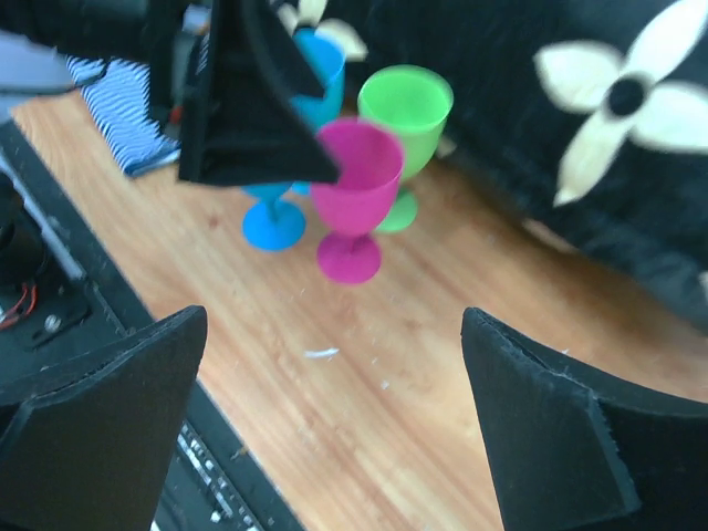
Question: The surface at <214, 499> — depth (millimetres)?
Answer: 375 mm

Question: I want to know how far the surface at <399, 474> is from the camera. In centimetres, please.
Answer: 39 cm

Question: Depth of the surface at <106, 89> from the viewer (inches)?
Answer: 24 in

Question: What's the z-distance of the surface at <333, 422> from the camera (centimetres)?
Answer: 41 cm

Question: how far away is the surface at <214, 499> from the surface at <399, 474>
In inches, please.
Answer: 7 in

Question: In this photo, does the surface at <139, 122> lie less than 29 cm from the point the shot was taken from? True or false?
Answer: false

